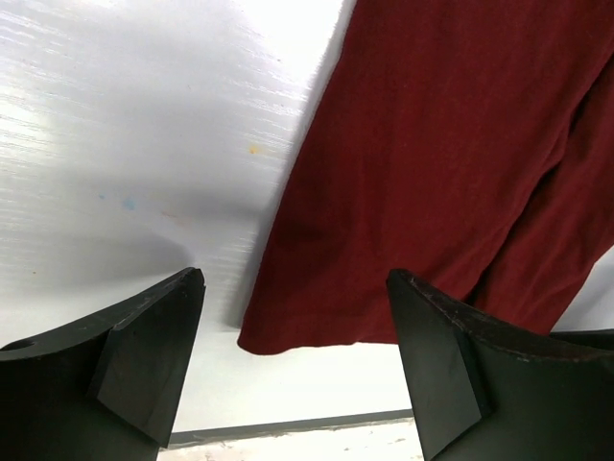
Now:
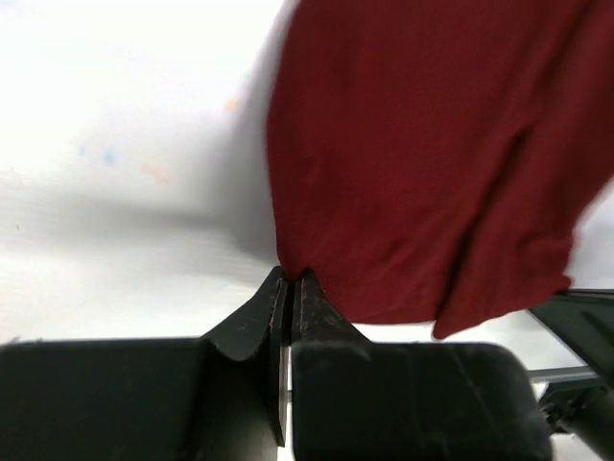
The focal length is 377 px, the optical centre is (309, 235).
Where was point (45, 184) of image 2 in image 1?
[63, 230]
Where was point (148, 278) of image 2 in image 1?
hidden
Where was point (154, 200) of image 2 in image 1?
[172, 244]
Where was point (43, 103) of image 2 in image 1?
[66, 152]
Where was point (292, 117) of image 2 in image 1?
[315, 165]
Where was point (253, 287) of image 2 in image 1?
hidden
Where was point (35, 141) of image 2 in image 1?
[55, 188]
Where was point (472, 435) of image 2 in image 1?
on the gripper
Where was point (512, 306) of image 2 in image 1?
hidden
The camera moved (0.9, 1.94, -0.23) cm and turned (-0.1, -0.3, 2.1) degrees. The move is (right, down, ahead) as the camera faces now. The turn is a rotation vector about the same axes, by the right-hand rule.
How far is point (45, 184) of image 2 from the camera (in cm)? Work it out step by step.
Match in image 1: (63, 230)
Lens distortion: small
Corrected for the turn = (63, 230) rotated by (0.1, 0.3, -2.1) degrees = (66, 238)
Shift in y = 238 - 184 = 54 px
Pixels from centre = 238 - 235 = 3 px
Depth = (focal length * move down - pixels from centre * move ahead) / shift = (377 * 1.94 - 3 * (-0.23)) / 54 = (731.38 - (-0.69)) / 54 = 732.07 / 54 = 13.6 cm
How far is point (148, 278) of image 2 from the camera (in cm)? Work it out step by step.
Match in image 1: hidden, so can't triangulate
Estimated depth ~ 16.6 cm
